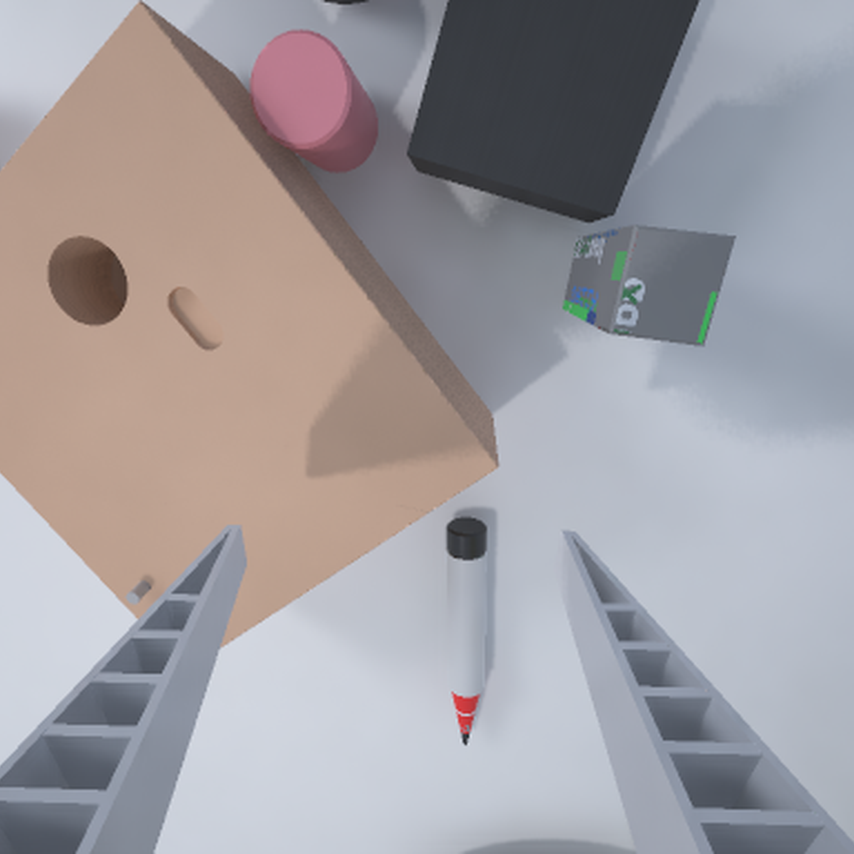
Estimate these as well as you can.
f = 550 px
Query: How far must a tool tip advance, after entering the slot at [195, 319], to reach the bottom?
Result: 0.3 centimeters
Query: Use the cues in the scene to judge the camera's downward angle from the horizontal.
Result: 73°
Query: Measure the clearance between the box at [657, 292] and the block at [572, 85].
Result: 0.5 centimeters
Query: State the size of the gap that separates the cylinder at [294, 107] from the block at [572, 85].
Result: 1.7 centimeters
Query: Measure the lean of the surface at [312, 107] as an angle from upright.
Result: 90°
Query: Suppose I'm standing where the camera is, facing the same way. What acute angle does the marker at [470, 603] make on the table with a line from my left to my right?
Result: 89°
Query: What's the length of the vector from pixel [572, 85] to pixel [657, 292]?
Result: 7.0 centimeters
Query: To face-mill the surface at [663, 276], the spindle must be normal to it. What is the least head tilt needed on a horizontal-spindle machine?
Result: 90°
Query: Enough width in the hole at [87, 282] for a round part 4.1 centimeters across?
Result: no
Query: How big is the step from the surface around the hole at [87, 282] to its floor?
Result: 3.1 centimeters
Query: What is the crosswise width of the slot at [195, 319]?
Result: 1.0 centimeters
